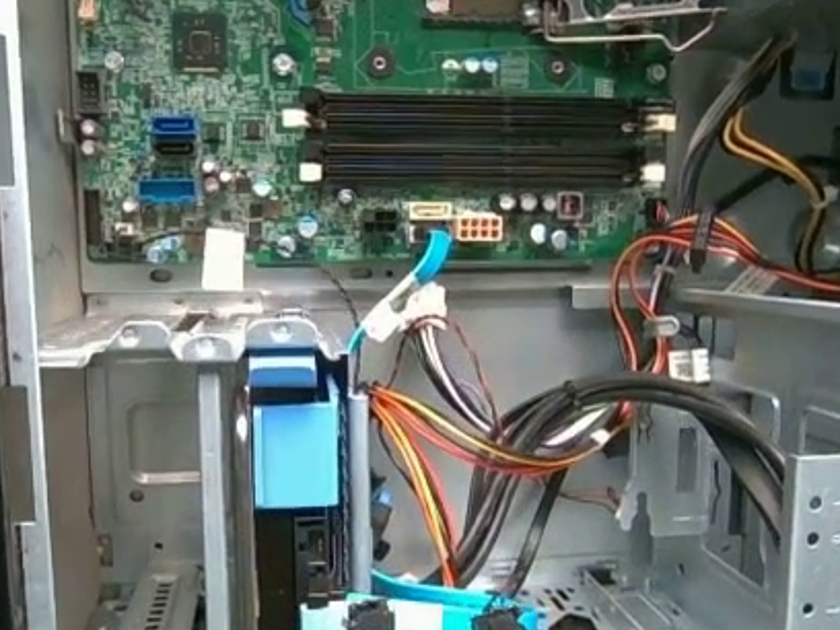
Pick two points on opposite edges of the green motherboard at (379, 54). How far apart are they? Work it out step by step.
Real size ≈ 25.1 cm
Opposite edges: (77, 54), (668, 54)
Size in the image = 668 − 77 = 591 px
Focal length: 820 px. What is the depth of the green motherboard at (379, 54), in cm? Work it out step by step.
Distance = focal length × real size ÷ size in the image = 820 × 25.1 ÷ 591 = 34.8 cm
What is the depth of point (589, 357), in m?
0.38
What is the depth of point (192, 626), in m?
0.31
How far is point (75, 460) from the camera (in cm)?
32.8
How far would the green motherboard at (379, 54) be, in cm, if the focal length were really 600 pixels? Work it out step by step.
Distance = focal length × real size ÷ size in the image = 600 × 25.1 ÷ 591 = 25.5 cm
